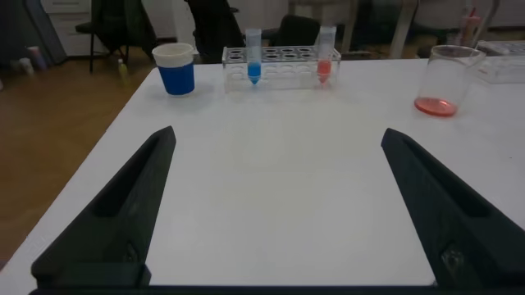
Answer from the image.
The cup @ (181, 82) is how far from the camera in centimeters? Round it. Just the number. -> 52
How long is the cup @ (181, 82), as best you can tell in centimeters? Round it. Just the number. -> 10
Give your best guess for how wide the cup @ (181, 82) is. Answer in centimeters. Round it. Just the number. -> 6
